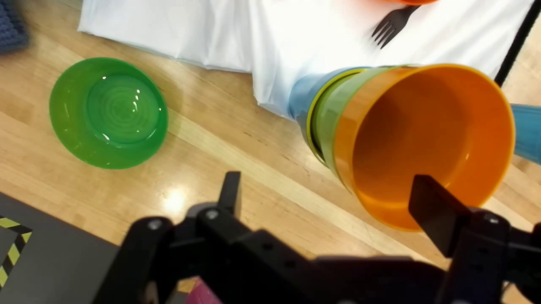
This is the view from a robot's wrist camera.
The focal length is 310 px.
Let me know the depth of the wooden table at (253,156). Around 0.405 m.
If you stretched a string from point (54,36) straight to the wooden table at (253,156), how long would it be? Around 0.263 m.
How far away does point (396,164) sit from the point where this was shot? Around 0.221 m.
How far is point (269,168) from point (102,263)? Around 1.511 m.
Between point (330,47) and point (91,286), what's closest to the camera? Point (330,47).
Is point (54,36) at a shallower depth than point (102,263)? Yes.
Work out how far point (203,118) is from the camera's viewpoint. Around 0.386 m.
